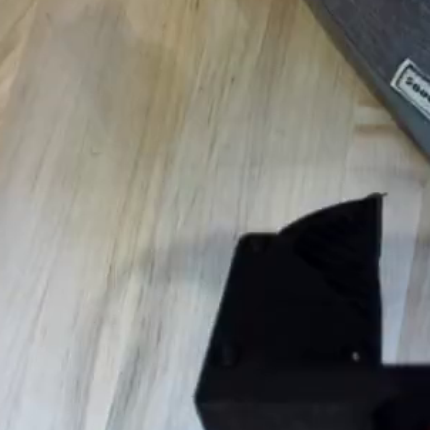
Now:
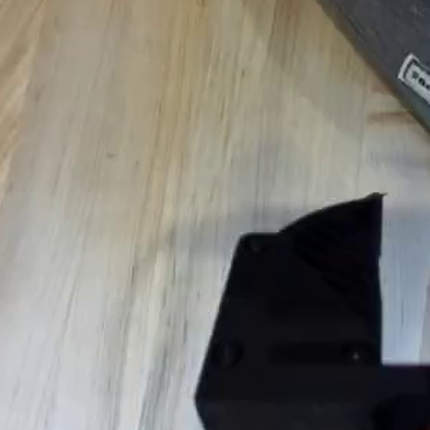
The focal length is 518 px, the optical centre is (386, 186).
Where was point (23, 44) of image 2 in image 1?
[12, 40]
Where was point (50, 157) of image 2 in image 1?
[32, 152]
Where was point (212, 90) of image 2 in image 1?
[201, 94]
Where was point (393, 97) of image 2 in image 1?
[381, 109]
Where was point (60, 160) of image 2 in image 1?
[42, 156]
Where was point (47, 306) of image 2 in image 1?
[18, 303]
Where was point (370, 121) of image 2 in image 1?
[356, 133]
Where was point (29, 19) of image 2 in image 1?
[20, 15]
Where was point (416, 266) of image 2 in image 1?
[395, 277]
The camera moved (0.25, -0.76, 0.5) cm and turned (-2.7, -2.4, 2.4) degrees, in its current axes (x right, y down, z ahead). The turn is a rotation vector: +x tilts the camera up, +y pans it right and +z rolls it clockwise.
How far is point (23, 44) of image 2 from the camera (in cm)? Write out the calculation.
Same point in image 1: (12, 40)
Lens distortion: small
With the camera's turn undone = (12, 40) rotated by (2.7, 2.4, -2.4) degrees = (33, 33)
Shift in y = 33 - 44 = -11 px
Pixels from centre = 33 - 186 = -153 px
Depth = (focal length × move down - pixels from centre × move ahead) / shift = (518 × (-0.76) - (-153) × 0.5) / (-11) = (-393.68 - (-76.5)) / (-11) = -317.18 / (-11) = 28.8 cm
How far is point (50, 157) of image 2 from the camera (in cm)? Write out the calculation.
Same point in image 1: (32, 152)
Lens distortion: small
With the camera's turn undone = (32, 152) rotated by (2.7, 2.4, -2.4) degrees = (60, 143)
Shift in y = 143 - 157 = -14 px
Pixels from centre = 143 - 186 = -43 px
Depth = (focal length × move down - pixels from centre × move ahead) / shift = (518 × (-0.76) - (-43) × 0.5) / (-14) = (-393.68 - (-21.5)) / (-14) = -372.18 / (-14) = 26.6 cm
